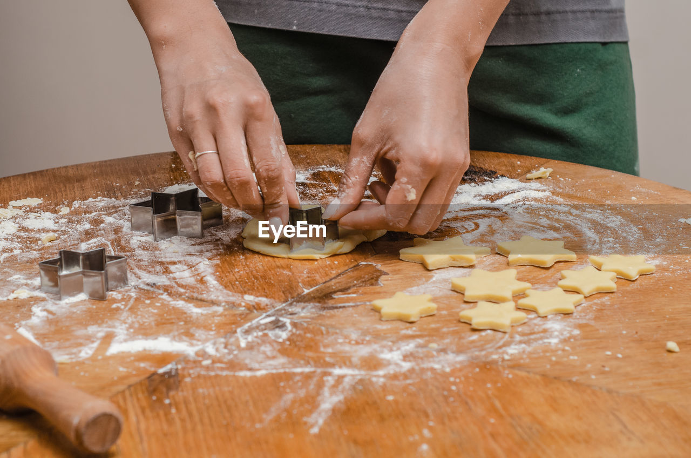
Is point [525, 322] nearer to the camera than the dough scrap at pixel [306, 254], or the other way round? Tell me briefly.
Closer: point [525, 322]
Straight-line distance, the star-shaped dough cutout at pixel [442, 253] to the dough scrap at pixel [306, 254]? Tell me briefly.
11.1 centimeters or so.
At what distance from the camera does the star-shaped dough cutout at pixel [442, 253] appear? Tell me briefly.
Looks like 75.5 centimeters.
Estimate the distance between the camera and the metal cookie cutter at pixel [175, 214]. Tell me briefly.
It's roughly 81.2 centimeters from the lens.
